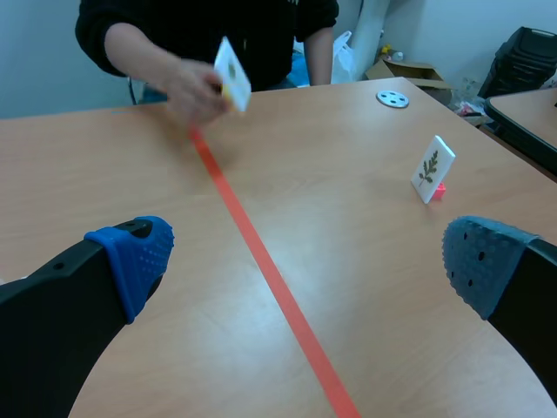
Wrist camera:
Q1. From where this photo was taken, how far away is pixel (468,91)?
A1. 233.7 cm

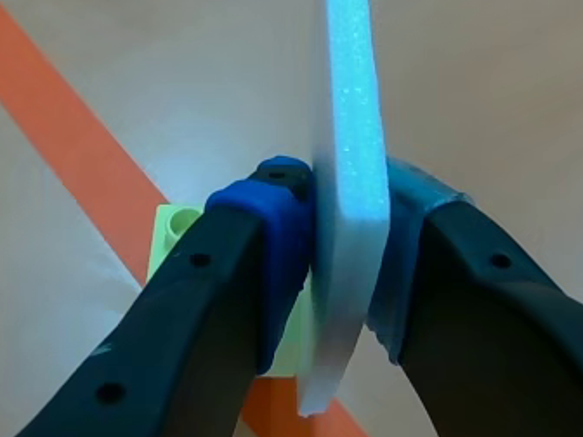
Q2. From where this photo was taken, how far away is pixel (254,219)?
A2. 9.7 cm

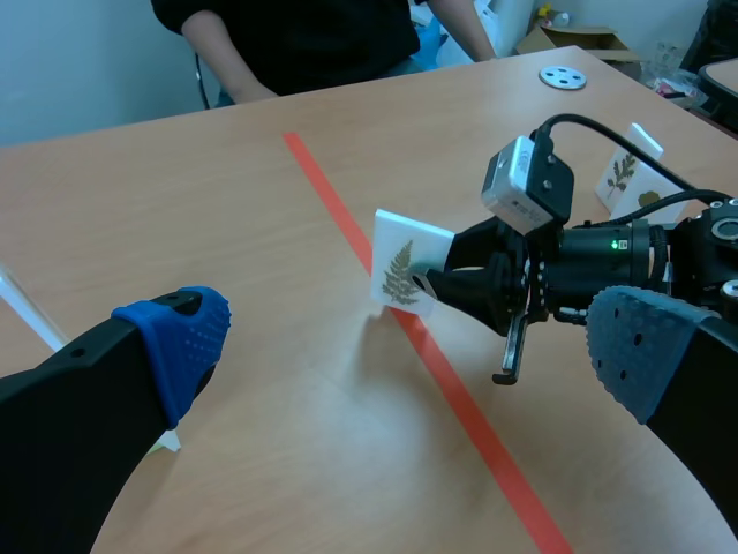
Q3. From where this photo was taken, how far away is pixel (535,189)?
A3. 23.9 cm

